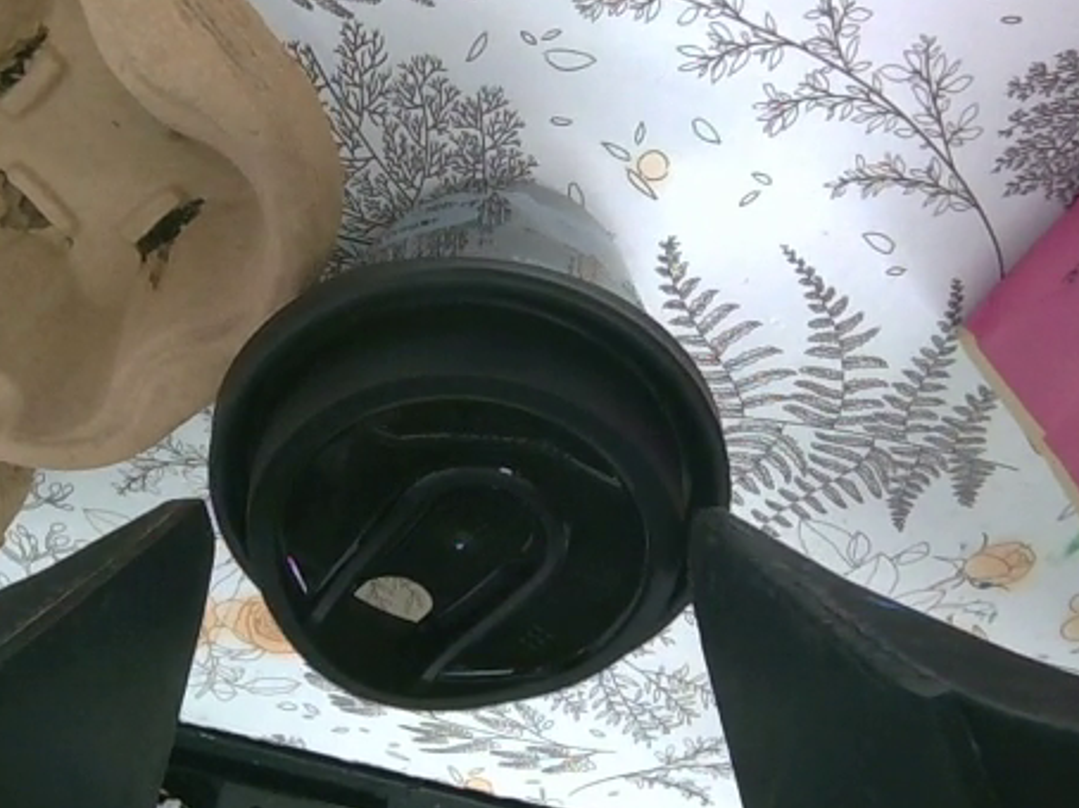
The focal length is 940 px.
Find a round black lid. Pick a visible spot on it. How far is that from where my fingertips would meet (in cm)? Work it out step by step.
Where the fingertips would meet: at (445, 528), depth ~ 14.9 cm
Round black lid: at (464, 455), depth ~ 14.9 cm
Forward = object depth - fingertip depth = 14.9 - 14.9 = 0.0 cm
Right of the fingertips ~ 0.3 cm
Down from the fingertips ~ -1.2 cm
Distance = sqrt(forward**2 + right**2 + down**2) = sqrt(0.0**2 + 0.3**2 + (-1.2)**2) = 1.2 cm
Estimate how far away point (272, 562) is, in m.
0.16
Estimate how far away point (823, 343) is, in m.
0.24
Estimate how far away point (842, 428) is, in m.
0.25
